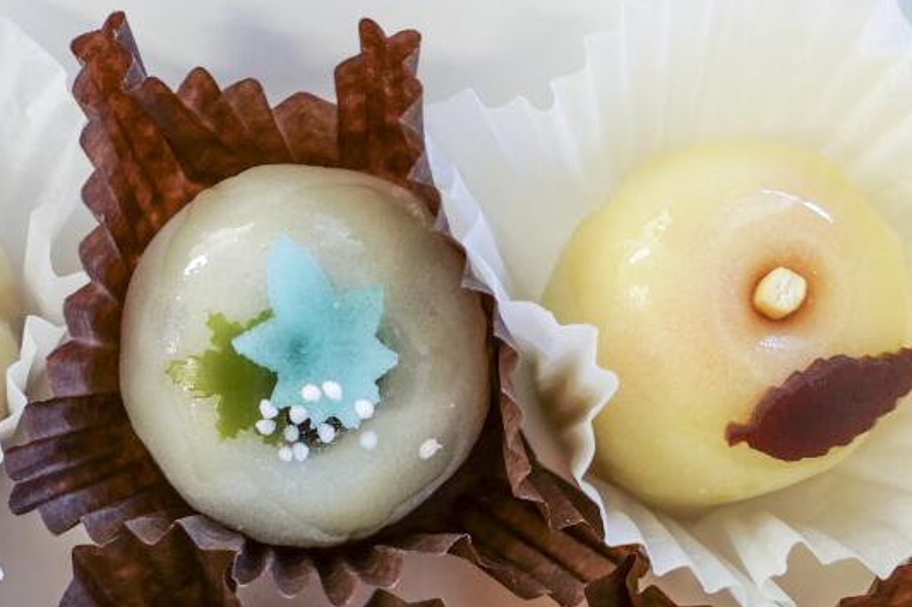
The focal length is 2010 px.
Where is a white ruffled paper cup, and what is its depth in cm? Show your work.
Position in the image: (803, 98)
Endpoints: (648, 6), (882, 575)
Apparent size = √((882 − 648)² + (575 − 6)²) = 615 px
Physical size ≈ 7.9 cm
Distance = focal length × physical size / apparent size = 2010 × 7.9 / 615 = 25.8 cm
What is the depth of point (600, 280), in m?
0.25
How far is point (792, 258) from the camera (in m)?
0.24
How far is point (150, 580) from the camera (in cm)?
26.2
